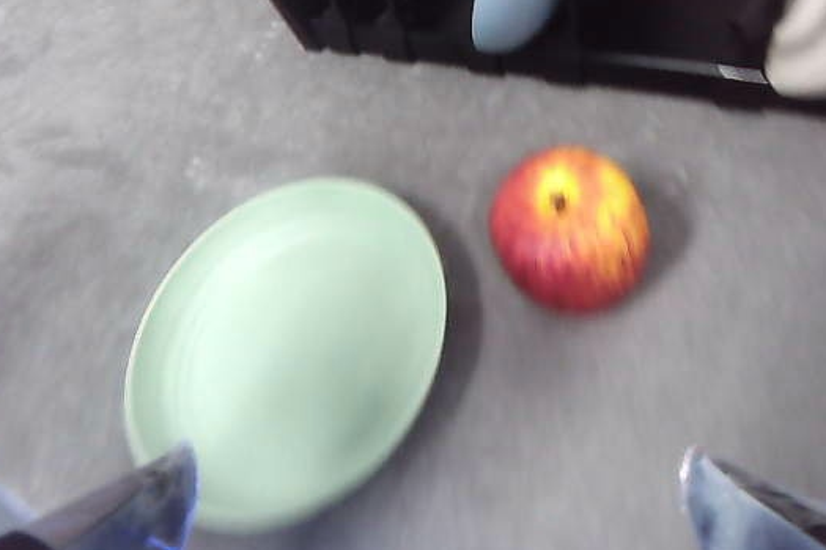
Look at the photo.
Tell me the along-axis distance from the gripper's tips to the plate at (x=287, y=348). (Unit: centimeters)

27.0 centimeters

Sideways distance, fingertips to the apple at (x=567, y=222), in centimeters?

right by 5.4 centimeters

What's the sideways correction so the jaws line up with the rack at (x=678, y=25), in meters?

right by 0.133 meters

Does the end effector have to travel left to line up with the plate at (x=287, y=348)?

yes

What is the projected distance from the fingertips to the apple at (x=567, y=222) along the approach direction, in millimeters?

192 millimeters

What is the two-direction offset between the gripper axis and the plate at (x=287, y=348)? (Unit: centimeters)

left by 9.2 centimeters, then down by 8.8 centimeters

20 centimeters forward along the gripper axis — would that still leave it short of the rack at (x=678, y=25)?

yes

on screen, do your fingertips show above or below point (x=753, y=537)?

above

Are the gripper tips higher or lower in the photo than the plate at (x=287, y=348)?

lower

